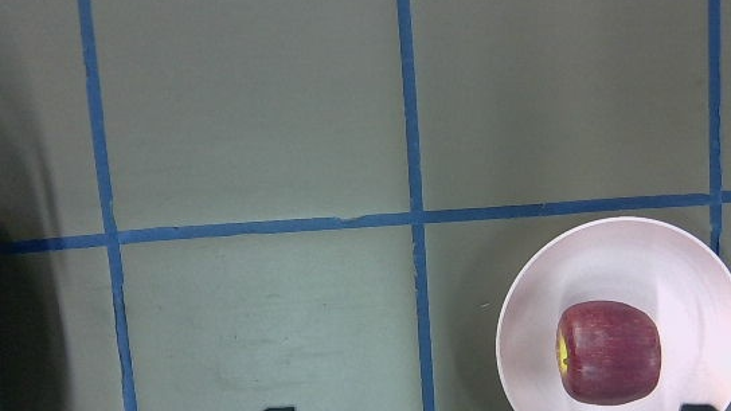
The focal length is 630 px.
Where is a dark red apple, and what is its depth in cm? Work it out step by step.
Pixel: (608, 341)
Edges: (608, 301), (608, 404)
Apparent span = 404 - 301 = 103 px
Real span ≈ 7.3 cm
Depth = focal length × real span / apparent span = 630 × 7.3 / 103 = 44.7 cm
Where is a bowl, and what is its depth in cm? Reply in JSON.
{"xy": [642, 263], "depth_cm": 49.7}
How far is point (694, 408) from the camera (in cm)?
13.8
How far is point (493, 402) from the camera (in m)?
0.51
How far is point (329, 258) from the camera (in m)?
0.49
